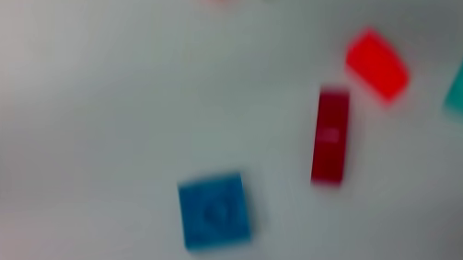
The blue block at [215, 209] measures 3.1 cm across.
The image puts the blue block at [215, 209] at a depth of 25.5 cm.
